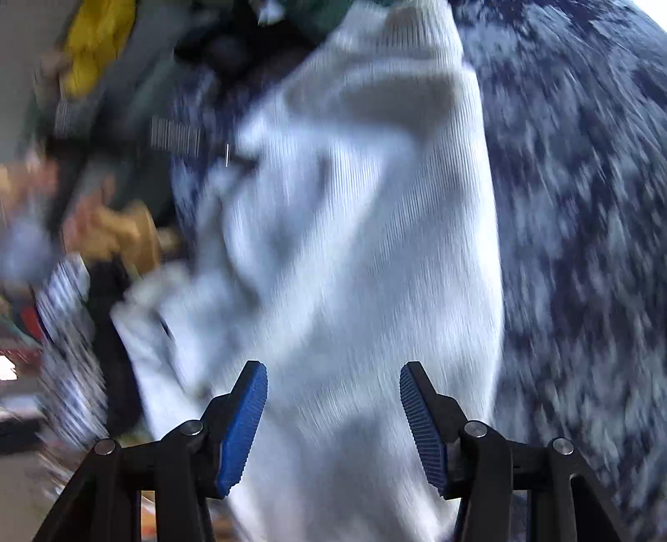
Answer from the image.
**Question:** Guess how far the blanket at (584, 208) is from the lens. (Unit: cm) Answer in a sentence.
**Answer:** The estimated depth of the blanket at (584, 208) from the camera is 14.8 centimeters.

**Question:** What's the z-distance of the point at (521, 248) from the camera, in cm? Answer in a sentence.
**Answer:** Along the camera's viewing axis, the point at (521, 248) is 17.3 centimeters out.

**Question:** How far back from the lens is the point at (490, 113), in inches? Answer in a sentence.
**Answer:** The distance between the lens and the point at (490, 113) is 7.1 inches.

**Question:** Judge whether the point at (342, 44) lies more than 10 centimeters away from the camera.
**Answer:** Yes

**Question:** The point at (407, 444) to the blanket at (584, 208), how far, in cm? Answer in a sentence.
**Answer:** In the real scene, the point at (407, 444) and the blanket at (584, 208) are separated by 19.5 centimeters, point to point.

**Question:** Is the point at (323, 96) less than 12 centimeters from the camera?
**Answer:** No

